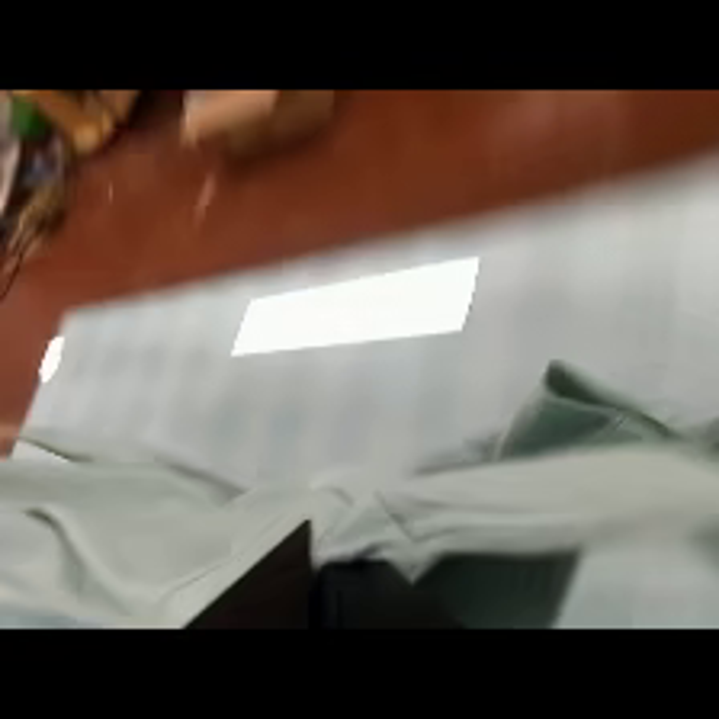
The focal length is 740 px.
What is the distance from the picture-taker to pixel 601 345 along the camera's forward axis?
54.3 cm

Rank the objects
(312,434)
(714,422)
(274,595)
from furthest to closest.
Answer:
1. (312,434)
2. (714,422)
3. (274,595)

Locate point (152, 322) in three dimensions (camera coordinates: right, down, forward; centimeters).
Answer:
(-19.4, -9.4, 89.3)

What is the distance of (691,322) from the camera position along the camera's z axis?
20.07 inches

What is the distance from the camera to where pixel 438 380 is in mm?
612

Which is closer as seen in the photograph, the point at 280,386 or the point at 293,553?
the point at 293,553

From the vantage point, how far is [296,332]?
29.01 inches

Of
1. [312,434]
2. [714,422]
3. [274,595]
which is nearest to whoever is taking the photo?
[274,595]

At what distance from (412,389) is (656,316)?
0.195 m

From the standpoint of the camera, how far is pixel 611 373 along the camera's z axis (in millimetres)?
527

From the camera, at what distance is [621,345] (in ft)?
1.751

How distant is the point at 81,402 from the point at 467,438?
20.66 inches

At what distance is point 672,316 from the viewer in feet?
1.702

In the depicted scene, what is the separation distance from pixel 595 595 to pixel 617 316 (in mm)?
210

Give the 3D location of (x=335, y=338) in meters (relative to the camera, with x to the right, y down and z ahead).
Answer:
(0.022, -0.058, 0.702)

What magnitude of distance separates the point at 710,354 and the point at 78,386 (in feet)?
2.329

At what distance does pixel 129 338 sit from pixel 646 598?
0.661m

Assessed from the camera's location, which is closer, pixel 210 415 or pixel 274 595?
pixel 274 595

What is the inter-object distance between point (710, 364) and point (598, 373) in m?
0.071

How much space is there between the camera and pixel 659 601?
0.436 m

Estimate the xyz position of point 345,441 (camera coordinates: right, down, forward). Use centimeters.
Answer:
(2.9, 3.6, 64.2)

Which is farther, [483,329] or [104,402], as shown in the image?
[104,402]

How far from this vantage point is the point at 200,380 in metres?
0.793
